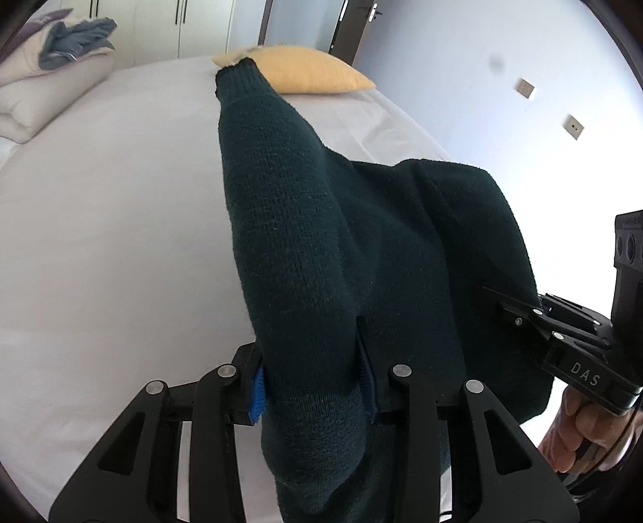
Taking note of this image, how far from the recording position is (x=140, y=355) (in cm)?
21.6

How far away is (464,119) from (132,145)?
1.70 m

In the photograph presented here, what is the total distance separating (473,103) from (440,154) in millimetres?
1109

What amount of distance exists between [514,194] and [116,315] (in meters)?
1.69

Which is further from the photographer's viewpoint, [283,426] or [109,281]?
[109,281]

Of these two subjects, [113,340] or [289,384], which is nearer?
[289,384]

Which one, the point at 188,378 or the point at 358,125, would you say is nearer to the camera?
the point at 188,378

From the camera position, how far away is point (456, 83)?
1119mm

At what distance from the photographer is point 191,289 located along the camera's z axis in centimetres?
27.0

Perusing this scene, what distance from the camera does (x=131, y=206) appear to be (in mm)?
310

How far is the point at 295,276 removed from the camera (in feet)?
0.28

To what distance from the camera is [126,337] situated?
221 mm

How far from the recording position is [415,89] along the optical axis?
1.41 metres

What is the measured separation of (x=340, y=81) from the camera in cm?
58.9

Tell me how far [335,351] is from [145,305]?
262mm

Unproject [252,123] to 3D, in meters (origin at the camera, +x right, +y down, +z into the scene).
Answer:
(-0.026, -0.056, 0.088)

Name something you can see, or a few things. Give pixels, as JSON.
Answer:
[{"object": "dark green knitted sweater", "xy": [322, 249]}, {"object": "white bed", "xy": [99, 240]}]

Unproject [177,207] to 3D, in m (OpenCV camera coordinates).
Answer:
(-0.208, -0.081, 0.327)
